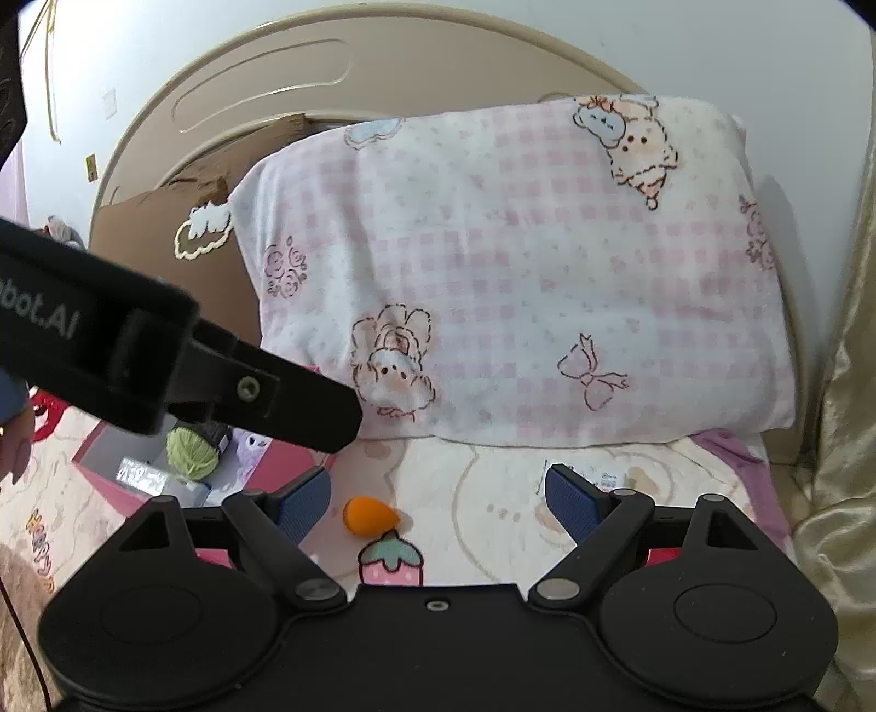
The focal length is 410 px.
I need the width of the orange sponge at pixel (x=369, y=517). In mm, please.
49 mm
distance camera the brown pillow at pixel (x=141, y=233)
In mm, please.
594 mm
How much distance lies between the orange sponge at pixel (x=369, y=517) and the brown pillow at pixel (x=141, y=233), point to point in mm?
688 mm
